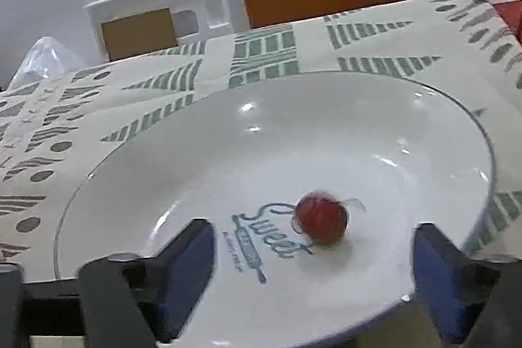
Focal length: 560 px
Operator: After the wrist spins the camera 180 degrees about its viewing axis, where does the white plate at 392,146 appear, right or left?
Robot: left
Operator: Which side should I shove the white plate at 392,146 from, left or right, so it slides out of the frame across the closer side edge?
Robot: left
